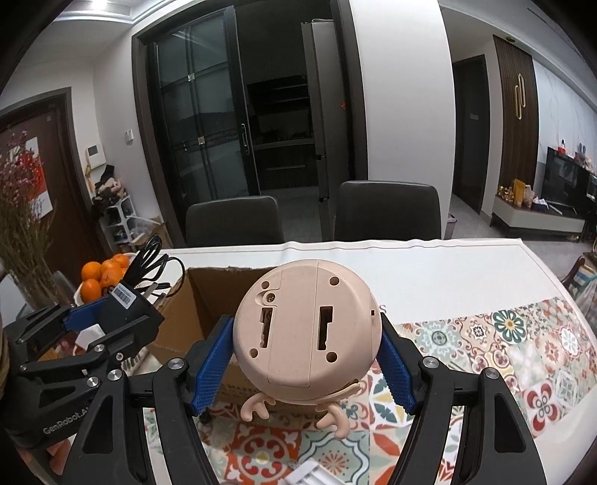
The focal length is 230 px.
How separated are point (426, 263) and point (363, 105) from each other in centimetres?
102.3

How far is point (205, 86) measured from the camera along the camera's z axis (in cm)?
112.7

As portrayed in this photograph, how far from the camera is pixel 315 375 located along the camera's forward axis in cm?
7.6

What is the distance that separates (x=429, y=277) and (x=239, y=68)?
152.2 centimetres

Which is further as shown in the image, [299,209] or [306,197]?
[306,197]

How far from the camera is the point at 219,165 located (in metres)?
1.46

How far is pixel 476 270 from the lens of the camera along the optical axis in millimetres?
453

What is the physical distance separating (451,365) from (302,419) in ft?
0.81

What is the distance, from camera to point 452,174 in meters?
1.19

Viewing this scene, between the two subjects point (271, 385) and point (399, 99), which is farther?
point (399, 99)

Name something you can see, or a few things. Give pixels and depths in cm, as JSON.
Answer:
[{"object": "round beige toy", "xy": [308, 328], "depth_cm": 8.8}]

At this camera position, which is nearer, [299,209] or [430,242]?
[430,242]

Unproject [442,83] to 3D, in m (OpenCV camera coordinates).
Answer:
(0.833, -1.028, 0.871)

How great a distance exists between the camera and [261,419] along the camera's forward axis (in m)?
0.26

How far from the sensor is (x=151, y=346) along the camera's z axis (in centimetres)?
20.7

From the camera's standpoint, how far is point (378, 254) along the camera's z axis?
563 mm

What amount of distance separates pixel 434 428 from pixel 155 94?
1998 mm

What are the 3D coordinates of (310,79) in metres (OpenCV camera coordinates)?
(0.054, -1.169, 1.185)
